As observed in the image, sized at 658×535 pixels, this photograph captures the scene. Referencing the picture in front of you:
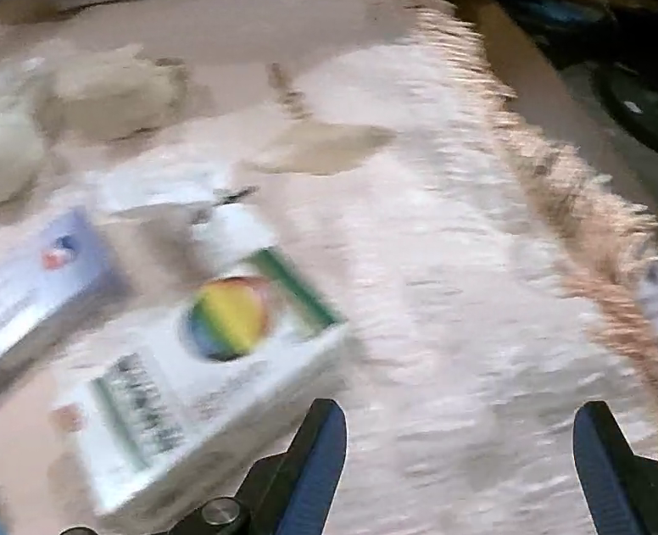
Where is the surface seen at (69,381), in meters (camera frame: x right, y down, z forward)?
(-0.112, 0.045, 0.198)

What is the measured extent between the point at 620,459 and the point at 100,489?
14.6cm

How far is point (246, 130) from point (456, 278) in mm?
135

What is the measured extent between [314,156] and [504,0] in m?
0.92

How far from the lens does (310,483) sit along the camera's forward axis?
9.4cm

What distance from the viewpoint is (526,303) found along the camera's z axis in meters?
0.20

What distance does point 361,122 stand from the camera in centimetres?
25.9

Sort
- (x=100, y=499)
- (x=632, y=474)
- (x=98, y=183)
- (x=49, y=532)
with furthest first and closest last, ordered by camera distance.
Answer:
1. (x=98, y=183)
2. (x=49, y=532)
3. (x=100, y=499)
4. (x=632, y=474)

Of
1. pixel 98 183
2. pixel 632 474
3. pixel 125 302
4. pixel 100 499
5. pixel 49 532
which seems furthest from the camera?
pixel 98 183

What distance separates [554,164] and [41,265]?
0.801 ft

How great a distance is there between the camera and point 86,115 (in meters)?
0.24

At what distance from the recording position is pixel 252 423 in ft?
0.53

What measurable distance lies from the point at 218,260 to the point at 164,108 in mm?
117

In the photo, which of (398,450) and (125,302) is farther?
(125,302)

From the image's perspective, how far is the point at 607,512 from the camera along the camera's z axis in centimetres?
7.9

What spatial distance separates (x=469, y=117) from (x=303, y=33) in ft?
0.39

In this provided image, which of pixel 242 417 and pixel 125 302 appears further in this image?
pixel 125 302

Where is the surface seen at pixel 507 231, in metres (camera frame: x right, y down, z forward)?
(0.081, -0.017, 0.229)

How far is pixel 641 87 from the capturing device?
102.1cm

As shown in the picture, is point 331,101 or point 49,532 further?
point 331,101

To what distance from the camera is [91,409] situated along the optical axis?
6.32 inches

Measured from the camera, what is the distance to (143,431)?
0.15m

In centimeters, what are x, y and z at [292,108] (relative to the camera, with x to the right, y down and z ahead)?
(-2.2, -8.4, 26.9)
